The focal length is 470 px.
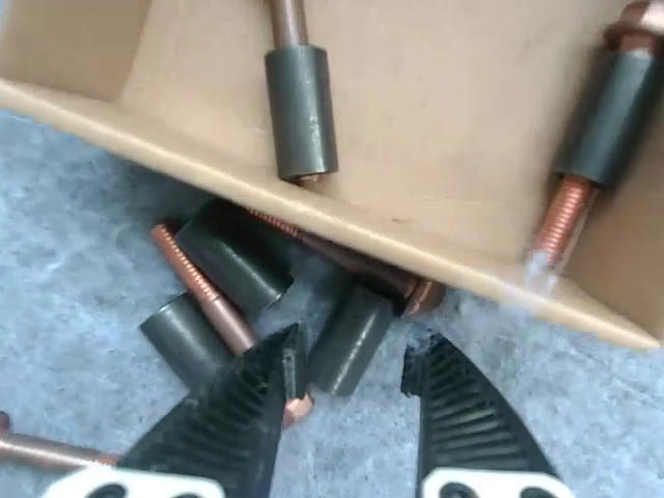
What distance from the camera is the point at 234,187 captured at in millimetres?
98

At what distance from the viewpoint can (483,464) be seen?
8.0 cm

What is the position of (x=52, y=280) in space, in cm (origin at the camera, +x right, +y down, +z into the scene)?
(-9.9, 1.1, 15.9)

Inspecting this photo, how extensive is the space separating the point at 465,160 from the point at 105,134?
0.099 meters

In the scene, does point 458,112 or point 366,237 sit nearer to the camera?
point 366,237

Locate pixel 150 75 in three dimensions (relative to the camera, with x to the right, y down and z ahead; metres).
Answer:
(-0.060, -0.055, 0.147)

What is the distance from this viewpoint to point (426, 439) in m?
0.086

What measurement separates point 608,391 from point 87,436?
17.8cm

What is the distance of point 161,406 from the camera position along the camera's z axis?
163mm

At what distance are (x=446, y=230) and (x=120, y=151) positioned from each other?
0.310 feet

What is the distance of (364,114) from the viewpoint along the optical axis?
14.5 centimetres

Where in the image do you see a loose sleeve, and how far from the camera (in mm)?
(363, 311), 141 mm

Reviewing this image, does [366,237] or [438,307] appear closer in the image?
[366,237]

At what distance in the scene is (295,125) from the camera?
131 mm

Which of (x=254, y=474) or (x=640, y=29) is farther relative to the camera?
(x=640, y=29)

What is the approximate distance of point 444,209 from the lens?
0.147m

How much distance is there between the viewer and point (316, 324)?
0.156m

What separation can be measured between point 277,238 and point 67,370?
8.7cm
